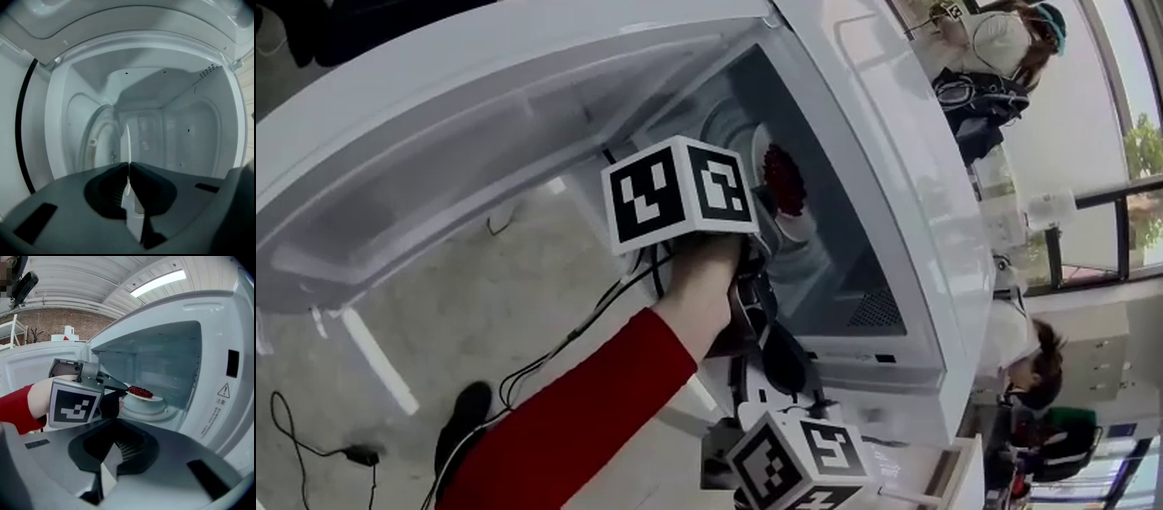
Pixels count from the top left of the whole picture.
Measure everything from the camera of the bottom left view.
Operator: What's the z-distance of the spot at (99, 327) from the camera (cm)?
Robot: 150.4 cm
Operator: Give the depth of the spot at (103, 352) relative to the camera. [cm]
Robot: 27.1 cm
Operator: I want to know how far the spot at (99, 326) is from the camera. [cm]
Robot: 149.6 cm
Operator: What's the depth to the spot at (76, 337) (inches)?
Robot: 35.4 in
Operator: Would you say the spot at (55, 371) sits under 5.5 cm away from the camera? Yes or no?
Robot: no
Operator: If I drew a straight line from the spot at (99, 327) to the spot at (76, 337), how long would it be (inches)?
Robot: 35.5 in
